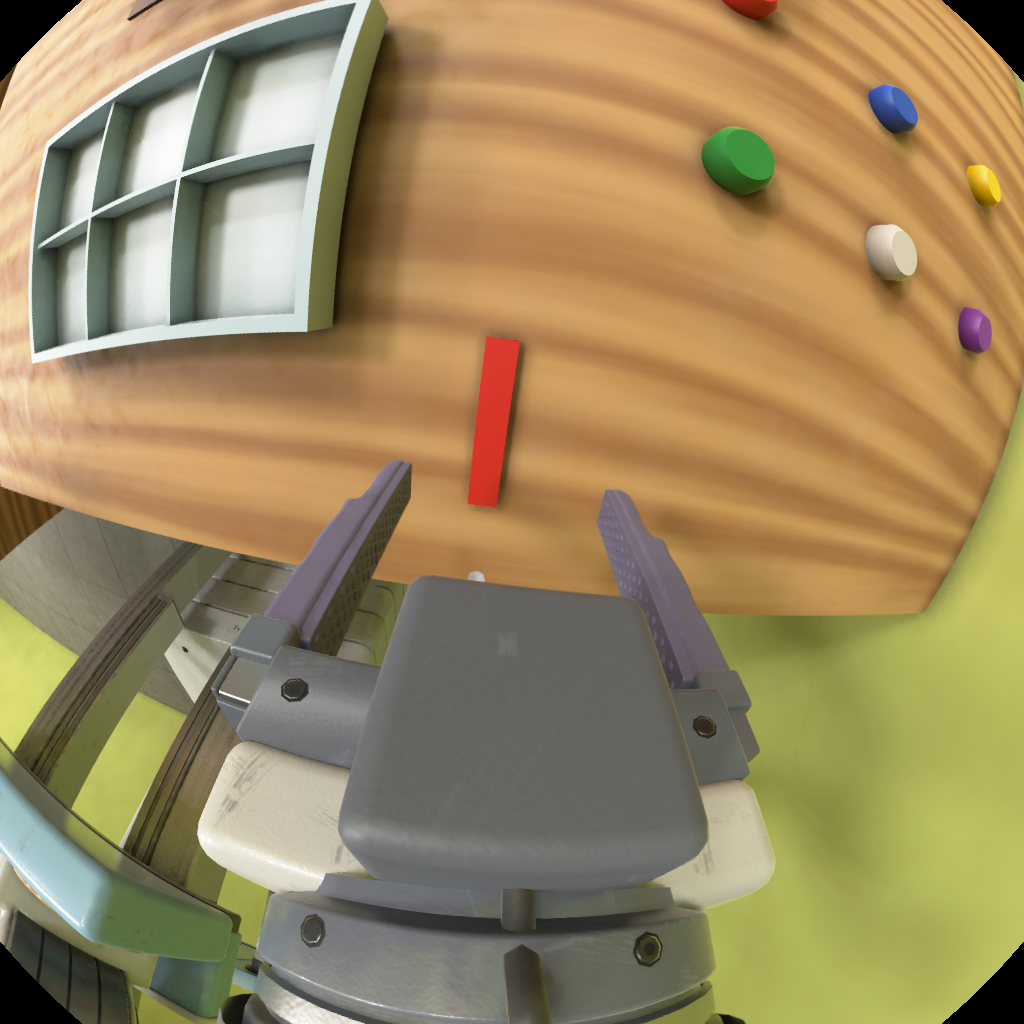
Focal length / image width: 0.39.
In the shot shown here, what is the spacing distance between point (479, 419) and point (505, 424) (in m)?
0.013

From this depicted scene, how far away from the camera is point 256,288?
159mm

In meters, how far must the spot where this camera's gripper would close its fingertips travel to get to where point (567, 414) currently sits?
0.060

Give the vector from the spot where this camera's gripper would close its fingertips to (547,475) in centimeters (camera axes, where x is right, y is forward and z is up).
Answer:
(2.1, 4.8, 1.2)

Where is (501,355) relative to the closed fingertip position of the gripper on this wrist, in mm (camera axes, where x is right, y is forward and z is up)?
(-3, 13, 66)

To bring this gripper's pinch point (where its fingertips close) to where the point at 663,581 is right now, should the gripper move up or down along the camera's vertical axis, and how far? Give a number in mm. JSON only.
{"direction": "down", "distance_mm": 28}

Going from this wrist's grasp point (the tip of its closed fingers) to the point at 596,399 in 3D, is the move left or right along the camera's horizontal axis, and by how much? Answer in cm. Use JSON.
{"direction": "right", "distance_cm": 4.5}

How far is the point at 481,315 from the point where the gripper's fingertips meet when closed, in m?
0.087

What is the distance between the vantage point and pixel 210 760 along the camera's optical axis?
307 millimetres

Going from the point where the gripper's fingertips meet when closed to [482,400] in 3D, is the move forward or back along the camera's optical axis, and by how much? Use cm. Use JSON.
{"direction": "forward", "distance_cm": 2.4}

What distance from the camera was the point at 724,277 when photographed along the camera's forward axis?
160 mm

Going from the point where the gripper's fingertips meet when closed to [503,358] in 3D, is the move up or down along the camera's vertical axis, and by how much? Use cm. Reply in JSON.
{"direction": "up", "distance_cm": 6.5}

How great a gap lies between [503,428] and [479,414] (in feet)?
0.046

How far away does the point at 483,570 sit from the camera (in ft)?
0.813

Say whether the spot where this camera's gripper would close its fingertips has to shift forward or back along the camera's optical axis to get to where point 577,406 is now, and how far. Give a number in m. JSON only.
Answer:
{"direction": "forward", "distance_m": 0.029}

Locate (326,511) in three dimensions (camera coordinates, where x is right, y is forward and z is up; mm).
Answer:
(-114, 229, 0)

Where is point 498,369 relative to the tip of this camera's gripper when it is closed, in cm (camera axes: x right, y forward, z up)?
(-0.4, 1.7, 6.0)

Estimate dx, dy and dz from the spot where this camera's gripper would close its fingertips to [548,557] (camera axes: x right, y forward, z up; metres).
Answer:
(0.024, 0.074, -0.036)

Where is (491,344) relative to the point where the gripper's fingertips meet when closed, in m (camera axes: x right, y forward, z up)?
(-0.008, 0.011, 0.071)

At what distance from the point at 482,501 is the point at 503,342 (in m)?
0.086
